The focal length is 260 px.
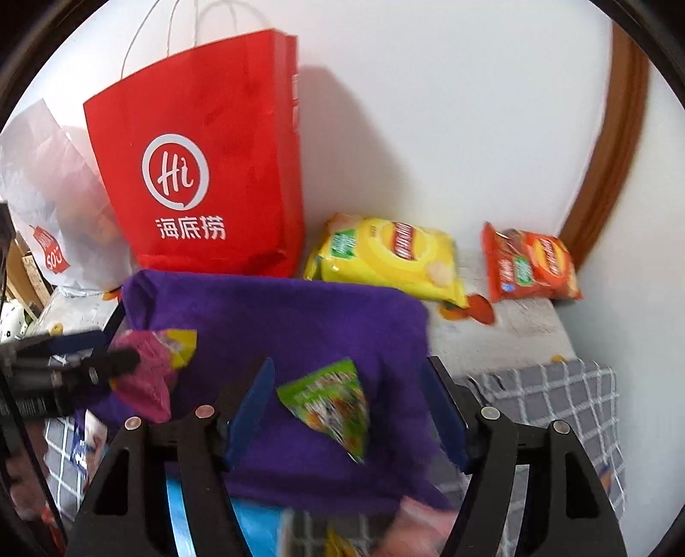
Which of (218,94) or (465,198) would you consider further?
(465,198)

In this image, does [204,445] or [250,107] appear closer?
[204,445]

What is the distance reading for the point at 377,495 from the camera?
5.45 inches

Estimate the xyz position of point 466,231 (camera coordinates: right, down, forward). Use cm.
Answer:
(18.4, -9.3, 37.5)

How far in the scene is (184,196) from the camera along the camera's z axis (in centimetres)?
21.3

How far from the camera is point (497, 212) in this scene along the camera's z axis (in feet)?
1.148

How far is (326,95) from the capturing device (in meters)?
0.242

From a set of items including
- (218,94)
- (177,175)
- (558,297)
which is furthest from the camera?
(558,297)

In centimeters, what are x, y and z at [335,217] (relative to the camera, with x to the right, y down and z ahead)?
(-1.6, -9.8, 34.2)

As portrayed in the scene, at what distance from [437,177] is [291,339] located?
0.275 meters

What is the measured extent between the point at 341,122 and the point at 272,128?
0.133 m

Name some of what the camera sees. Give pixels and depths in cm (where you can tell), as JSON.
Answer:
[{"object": "green snack packet", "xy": [330, 403], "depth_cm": 17.2}, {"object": "red-orange snack bag", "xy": [531, 266], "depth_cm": 31.2}, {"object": "white bag", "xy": [47, 206]}, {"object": "red paper bag", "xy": [206, 180], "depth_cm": 20.2}, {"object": "yellow chip bag", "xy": [394, 257], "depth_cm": 29.7}, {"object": "cloth", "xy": [278, 317], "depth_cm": 26.8}]

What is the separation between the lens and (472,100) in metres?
0.236

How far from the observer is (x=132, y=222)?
9.03 inches

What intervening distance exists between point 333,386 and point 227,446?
0.127m

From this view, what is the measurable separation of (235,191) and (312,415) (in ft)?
0.655

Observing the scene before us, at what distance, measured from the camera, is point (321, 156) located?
0.980 ft

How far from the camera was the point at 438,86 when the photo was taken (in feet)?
0.750
